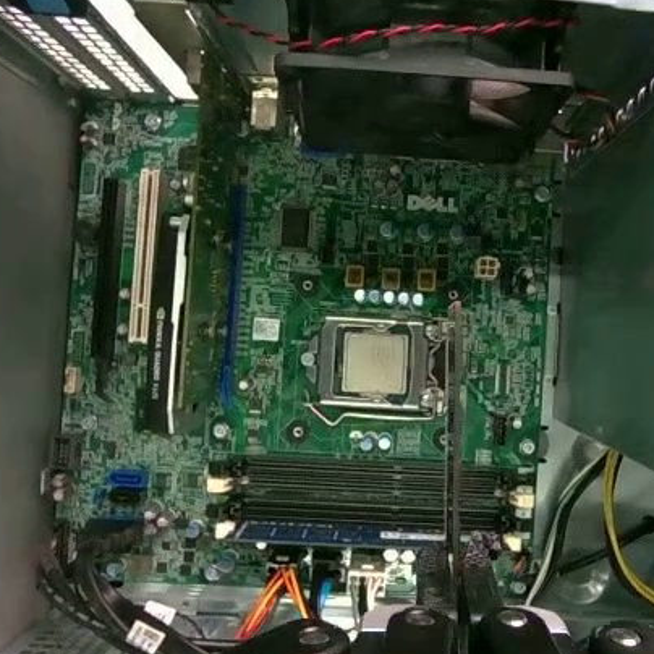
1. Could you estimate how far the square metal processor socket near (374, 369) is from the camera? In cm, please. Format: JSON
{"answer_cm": 32.6}
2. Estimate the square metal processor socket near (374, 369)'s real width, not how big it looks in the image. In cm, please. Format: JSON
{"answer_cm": 3.2}
